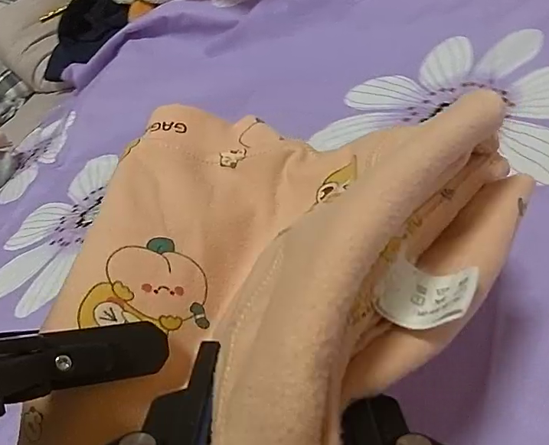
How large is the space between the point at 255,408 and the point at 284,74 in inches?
18.95

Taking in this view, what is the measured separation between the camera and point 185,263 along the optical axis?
0.581ft

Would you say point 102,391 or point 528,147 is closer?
point 102,391

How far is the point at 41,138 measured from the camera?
0.675 m

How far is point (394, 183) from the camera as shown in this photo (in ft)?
0.298

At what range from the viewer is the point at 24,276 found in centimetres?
39.7

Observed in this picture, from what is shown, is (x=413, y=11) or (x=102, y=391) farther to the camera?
(x=413, y=11)

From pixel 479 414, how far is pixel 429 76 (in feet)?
1.093

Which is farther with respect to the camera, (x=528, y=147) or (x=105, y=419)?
(x=528, y=147)

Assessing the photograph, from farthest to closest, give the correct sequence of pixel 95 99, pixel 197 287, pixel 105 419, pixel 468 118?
1. pixel 95 99
2. pixel 197 287
3. pixel 105 419
4. pixel 468 118

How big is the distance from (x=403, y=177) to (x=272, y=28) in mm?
523

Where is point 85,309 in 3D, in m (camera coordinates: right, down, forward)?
(-0.070, 0.032, 0.162)

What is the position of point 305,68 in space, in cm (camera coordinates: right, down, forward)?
(3.4, -17.3, 50.6)

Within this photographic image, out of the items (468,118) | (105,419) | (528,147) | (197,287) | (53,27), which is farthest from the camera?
(53,27)

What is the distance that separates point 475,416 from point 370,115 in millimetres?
287

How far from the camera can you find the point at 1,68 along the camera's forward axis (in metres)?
0.917

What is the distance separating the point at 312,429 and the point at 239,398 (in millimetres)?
14

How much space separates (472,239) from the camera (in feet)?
0.350

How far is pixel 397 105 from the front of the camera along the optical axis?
0.403m

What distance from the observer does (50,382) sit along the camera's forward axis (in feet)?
0.384

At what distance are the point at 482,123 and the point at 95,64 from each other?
67.9 cm

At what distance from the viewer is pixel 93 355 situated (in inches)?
5.16

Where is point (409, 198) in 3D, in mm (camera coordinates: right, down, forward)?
(27, -5, 91)
